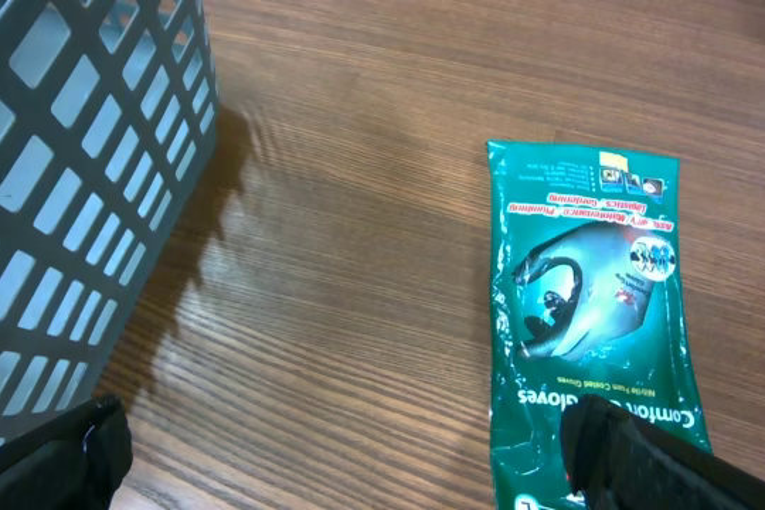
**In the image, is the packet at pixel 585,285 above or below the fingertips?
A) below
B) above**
B

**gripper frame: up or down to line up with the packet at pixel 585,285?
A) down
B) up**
A

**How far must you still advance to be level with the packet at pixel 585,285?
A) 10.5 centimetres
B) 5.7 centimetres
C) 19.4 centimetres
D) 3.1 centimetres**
C

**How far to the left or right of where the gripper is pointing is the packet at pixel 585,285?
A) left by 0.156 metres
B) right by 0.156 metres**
B

